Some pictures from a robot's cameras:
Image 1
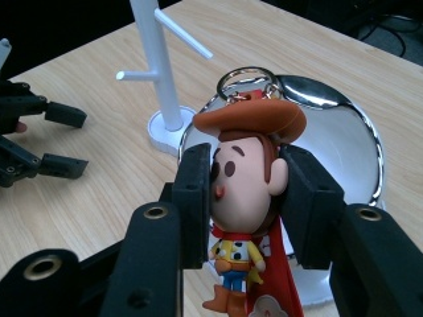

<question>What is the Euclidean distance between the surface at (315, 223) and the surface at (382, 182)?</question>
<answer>about 4 inches</answer>
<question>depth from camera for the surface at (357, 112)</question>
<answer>about 7 inches</answer>
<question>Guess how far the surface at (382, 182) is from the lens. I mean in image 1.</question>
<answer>about 6 inches</answer>
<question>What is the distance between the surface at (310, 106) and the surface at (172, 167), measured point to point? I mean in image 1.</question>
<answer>about 7 inches</answer>
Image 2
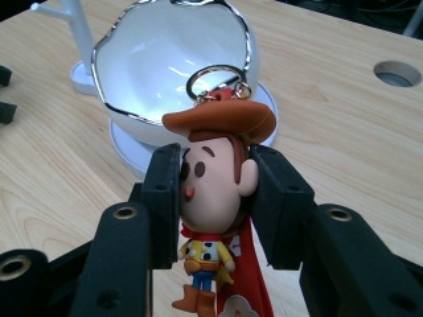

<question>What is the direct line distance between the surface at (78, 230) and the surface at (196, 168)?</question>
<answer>about 7 inches</answer>
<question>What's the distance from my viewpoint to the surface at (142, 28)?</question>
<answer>about 10 inches</answer>
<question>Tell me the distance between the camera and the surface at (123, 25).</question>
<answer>about 10 inches</answer>
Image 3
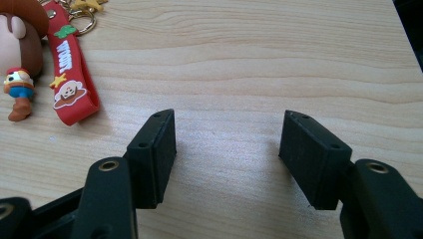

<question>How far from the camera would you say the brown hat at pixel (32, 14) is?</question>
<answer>about 5 inches</answer>
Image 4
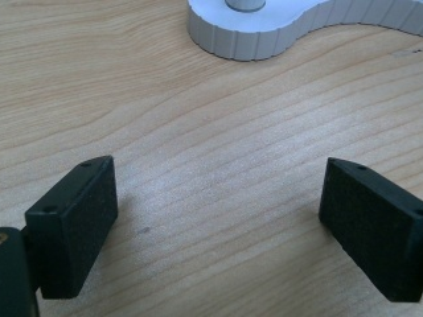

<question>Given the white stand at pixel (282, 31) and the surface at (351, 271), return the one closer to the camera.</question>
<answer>the surface at (351, 271)</answer>
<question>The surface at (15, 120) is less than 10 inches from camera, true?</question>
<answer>yep</answer>
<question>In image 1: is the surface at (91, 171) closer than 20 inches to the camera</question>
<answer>yep</answer>
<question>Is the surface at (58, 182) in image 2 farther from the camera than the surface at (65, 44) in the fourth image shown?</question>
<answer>yep</answer>
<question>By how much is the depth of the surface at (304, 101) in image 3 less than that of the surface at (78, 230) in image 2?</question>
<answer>4 inches</answer>
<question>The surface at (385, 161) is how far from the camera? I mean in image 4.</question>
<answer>about 5 inches</answer>
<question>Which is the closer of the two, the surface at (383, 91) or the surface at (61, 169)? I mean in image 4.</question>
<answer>the surface at (61, 169)</answer>
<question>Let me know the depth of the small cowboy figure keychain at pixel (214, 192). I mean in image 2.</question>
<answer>about 3 inches</answer>
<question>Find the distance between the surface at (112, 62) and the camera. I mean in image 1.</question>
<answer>about 17 inches</answer>
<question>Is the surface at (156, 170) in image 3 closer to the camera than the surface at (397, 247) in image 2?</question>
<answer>yep</answer>
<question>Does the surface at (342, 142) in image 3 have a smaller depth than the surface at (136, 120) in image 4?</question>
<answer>yep</answer>
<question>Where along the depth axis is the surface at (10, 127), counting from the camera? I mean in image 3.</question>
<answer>about 5 inches</answer>
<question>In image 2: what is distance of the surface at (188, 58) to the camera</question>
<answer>about 11 inches</answer>
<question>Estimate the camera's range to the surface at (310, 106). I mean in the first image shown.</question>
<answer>about 7 inches</answer>
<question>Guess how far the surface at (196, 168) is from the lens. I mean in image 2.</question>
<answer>about 4 inches</answer>
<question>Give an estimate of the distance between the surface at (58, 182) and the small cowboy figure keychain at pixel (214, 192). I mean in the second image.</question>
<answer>about 9 inches</answer>
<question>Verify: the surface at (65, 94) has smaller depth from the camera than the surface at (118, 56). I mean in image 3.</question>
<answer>yep</answer>
